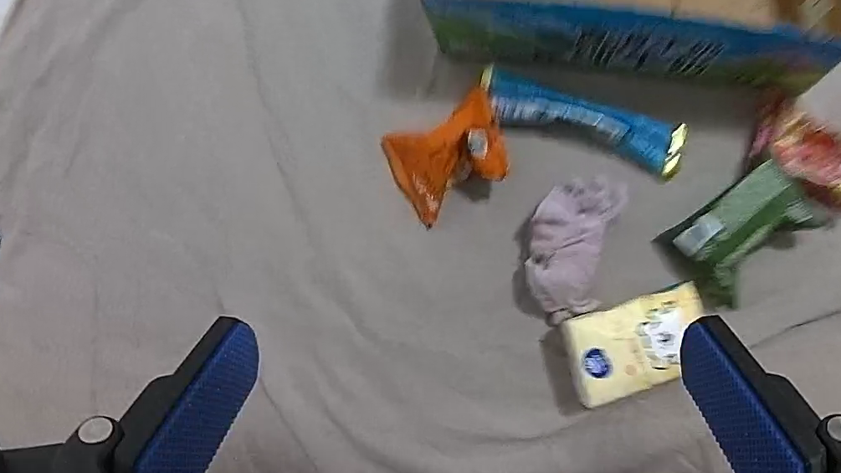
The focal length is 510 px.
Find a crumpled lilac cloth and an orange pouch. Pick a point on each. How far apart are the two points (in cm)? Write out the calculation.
Crumpled lilac cloth: at (569, 244), depth ≈ 34.7 cm
Orange pouch: at (444, 156), depth ≈ 37.1 cm
Gap in the image plane ≈ 10.6 cm
Depth gap = 37.1 − 34.7 = 2.4 cm
Distance = √(gap in the image plane² + depth gap²) = √(10.6² + 2.4²) = 10.9 cm
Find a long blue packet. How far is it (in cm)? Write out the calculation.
Location: (581, 119)
Edge pixels: (491, 96), (682, 155)
Apparent size = √((682 − 491)² + (155 − 96)²) = 200 px
Physical size ≈ 16.0 cm
Depth = focal length × physical size / apparent size = 510 × 16.0 / 200 = 40.8 cm
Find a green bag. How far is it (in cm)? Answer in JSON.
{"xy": [740, 227], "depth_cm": 32.9}
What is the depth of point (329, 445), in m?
0.342
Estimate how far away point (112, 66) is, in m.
0.456
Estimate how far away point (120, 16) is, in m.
0.474
